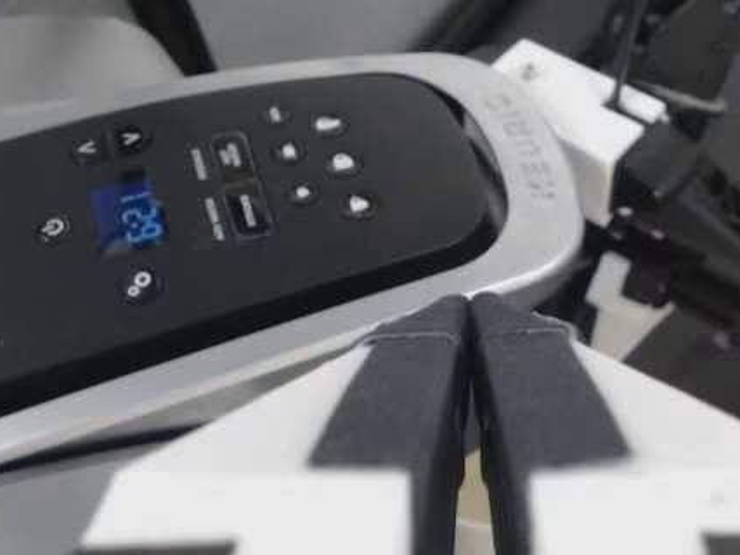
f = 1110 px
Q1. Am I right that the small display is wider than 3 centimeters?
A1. No.

